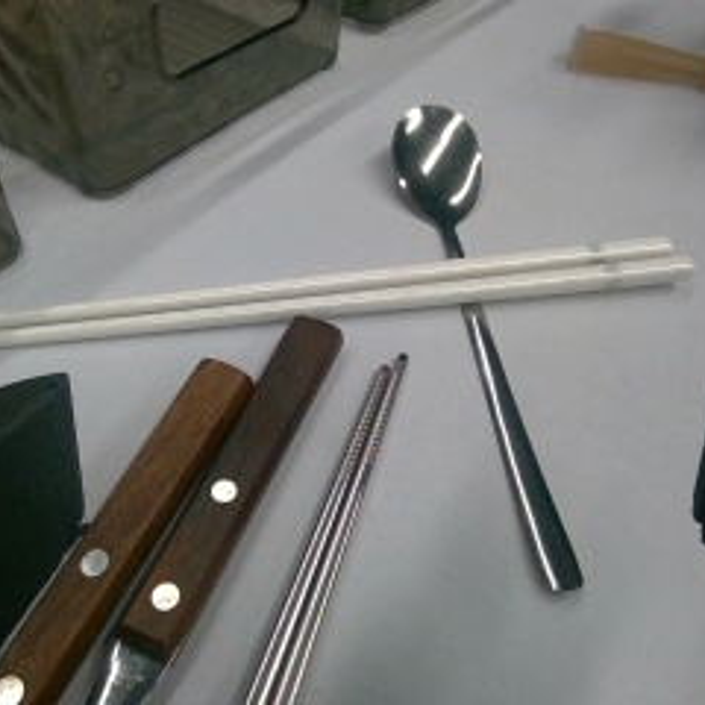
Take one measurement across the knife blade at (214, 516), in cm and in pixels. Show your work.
Actual size ≈ 1.3 cm
Edges: (190, 502), (238, 530)
Size in pixels = √((238 − 190)² + (530 − 502)²) = 56 px
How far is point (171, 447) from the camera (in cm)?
15.6
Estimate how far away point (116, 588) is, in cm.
13.5
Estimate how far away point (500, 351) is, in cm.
19.9
